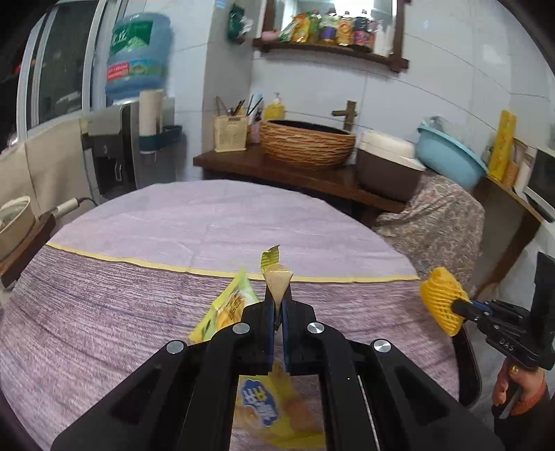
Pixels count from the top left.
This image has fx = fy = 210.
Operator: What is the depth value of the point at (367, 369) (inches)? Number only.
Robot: 2.4
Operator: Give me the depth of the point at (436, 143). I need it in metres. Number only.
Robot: 0.558
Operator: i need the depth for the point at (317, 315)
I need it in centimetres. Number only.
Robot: 25.4
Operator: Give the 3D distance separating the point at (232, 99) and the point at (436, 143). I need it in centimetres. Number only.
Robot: 89.5
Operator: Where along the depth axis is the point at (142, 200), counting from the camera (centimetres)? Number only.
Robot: 42.7
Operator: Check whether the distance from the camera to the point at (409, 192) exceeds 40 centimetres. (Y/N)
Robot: Y
